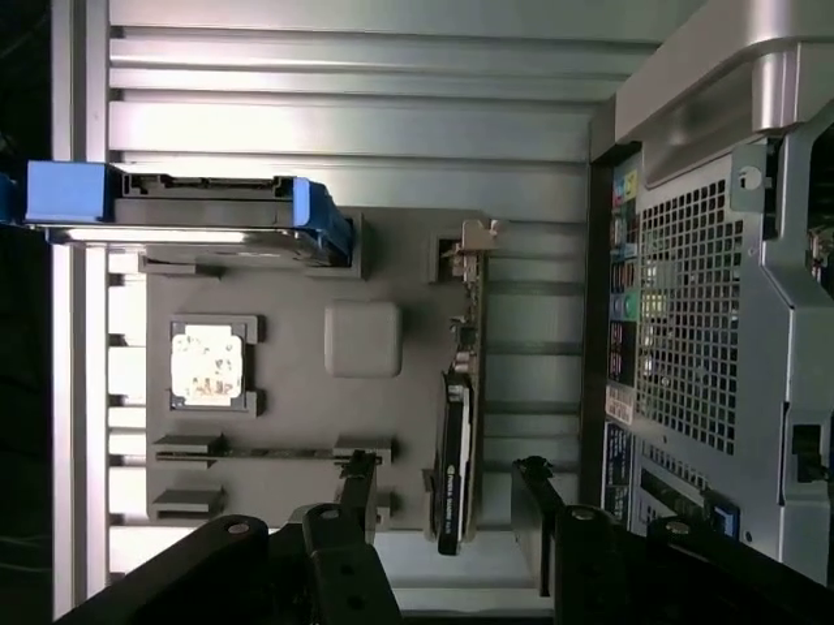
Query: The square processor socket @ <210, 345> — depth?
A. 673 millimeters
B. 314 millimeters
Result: B. 314 millimeters
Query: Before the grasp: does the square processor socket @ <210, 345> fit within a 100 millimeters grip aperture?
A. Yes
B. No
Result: A. Yes
